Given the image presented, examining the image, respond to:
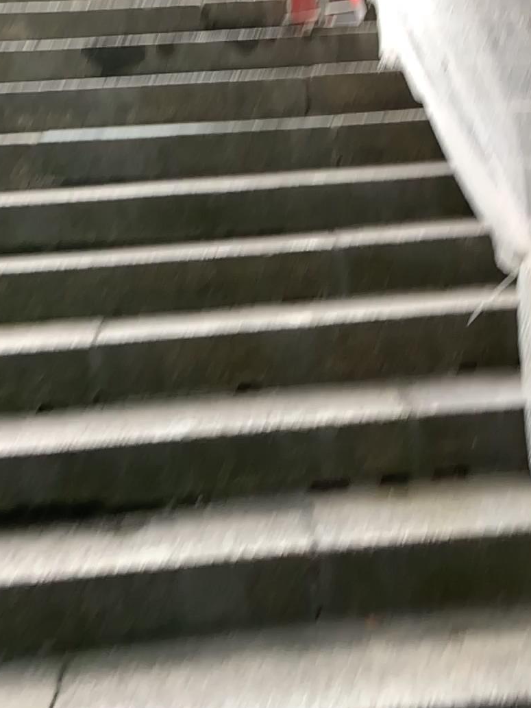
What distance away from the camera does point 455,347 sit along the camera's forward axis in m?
2.84

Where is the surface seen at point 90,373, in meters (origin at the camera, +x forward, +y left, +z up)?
(2.91, 0.46, -0.05)

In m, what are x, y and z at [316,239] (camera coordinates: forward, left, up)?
(3.27, -0.15, 0.34)

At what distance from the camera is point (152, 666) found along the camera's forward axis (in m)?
2.18

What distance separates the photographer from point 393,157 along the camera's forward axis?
12.0 ft

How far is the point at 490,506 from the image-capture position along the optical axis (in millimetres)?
2418

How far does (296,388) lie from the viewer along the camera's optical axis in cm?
278

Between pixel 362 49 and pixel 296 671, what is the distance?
2802 millimetres

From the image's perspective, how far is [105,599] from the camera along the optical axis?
2.37m

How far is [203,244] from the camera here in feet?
10.8

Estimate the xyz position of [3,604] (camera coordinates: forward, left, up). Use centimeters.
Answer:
(235, 55, -52)

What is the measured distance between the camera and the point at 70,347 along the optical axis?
2.98 metres

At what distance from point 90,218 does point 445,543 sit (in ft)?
5.34

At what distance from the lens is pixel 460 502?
2.45m

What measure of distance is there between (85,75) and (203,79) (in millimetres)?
448
